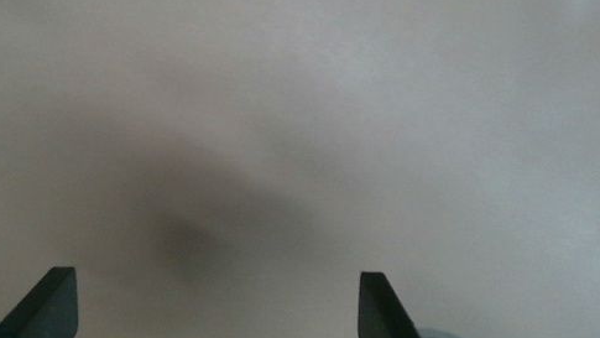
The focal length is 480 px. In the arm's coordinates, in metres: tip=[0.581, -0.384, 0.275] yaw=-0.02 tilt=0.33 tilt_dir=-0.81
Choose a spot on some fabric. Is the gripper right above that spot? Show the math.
Fabric: pixel (224, 65)
Spot straight below the gripper: (162, 92)
Offset right in the image ≈ 0.057 m
Offset up in the image ≈ 0.021 m
Image right, in the arm's axes = (cos(yaw), sin(yaw)) = (cos(-0.02), sin(-0.02)) = (1.000, -0.020)
Image up, in the arm's axes = (-sin(yaw), cos(yaw)) = (0.020, 1.000)
Move = offset right · image right + offset up · image up = 0.057 · (1.000, -0.020) + 0.021 · (0.020, 1.000) = (0.057, 0.020) m
Goal = tip + move = (0.581, -0.384) + (0.057, 0.020) = (0.638, -0.364) m
Length of the move = √(0.057² + 0.020²) = 0.060 m
Lined up (within 0.02 m)? 0.060 ≥ 0.02, so no
